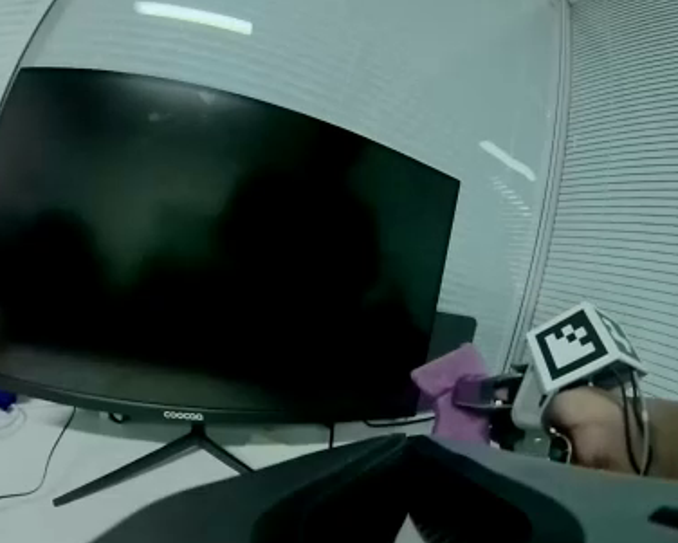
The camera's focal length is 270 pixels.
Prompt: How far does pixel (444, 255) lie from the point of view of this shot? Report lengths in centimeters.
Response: Around 37.3 centimeters.

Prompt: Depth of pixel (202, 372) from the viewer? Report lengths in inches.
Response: About 11.3 inches.

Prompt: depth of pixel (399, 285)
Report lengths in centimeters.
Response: Pixel (399, 285) sits about 35.3 centimeters away.

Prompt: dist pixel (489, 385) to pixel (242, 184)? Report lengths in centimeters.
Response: I'd say 33.0 centimeters.

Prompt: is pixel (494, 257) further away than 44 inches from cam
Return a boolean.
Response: False

